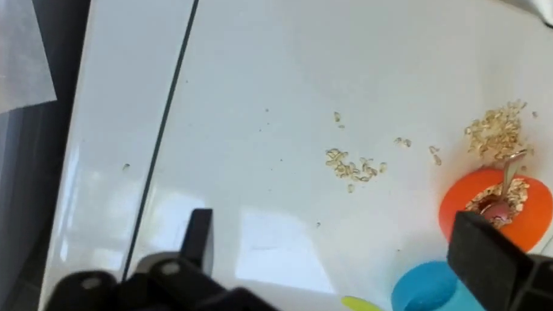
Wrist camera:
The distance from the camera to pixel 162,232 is forty-seven centimetres.
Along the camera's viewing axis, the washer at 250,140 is forty-five centimetres out.
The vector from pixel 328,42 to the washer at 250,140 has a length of twelve centimetres.
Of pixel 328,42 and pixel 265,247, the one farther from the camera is pixel 265,247.
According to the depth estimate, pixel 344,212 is fifty centimetres from the camera.
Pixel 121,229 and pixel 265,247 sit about sixteen centimetres from each other.
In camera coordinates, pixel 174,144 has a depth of forty-four centimetres.
